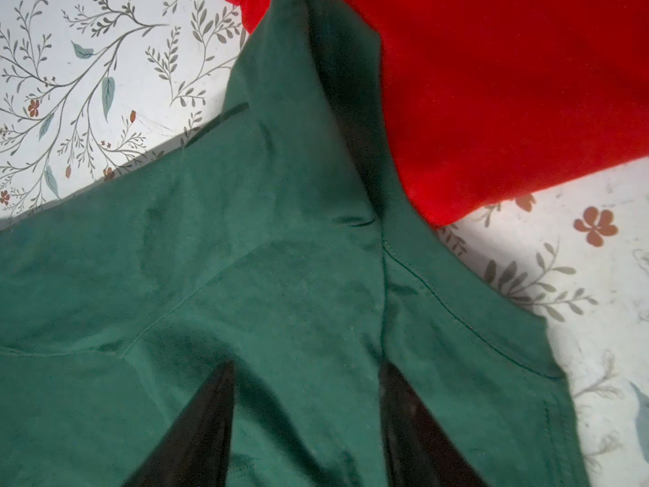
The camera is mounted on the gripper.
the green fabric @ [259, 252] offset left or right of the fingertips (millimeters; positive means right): -26
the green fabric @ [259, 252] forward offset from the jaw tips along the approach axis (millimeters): 92
